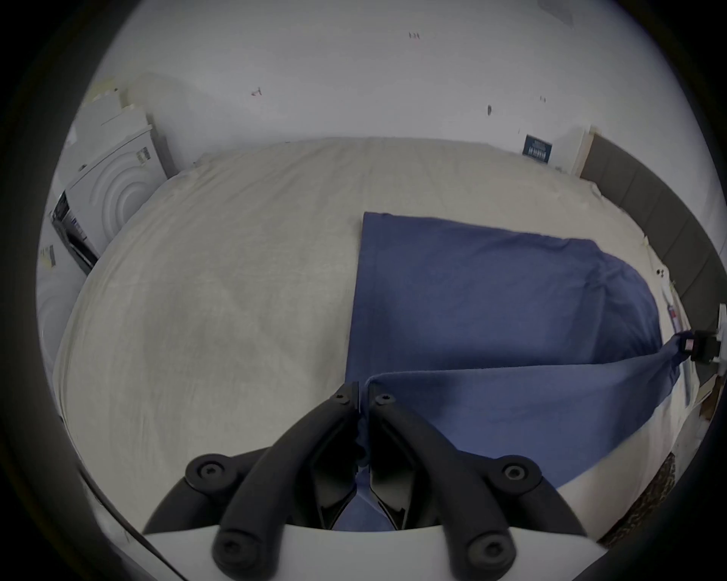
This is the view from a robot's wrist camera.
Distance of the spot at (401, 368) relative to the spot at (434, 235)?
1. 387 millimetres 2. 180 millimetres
2
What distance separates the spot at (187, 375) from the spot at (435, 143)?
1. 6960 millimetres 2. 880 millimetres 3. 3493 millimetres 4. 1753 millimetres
2
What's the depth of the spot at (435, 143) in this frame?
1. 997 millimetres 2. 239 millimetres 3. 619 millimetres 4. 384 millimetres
3
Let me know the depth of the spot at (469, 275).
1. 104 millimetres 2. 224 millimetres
2
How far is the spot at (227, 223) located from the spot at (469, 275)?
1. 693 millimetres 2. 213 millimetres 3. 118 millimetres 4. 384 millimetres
4
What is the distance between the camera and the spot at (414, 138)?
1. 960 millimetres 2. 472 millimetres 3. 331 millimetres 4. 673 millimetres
4
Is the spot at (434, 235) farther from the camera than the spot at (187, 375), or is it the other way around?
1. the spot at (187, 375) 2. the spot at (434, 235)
2
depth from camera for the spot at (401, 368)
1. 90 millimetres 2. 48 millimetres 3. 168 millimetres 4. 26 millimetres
3
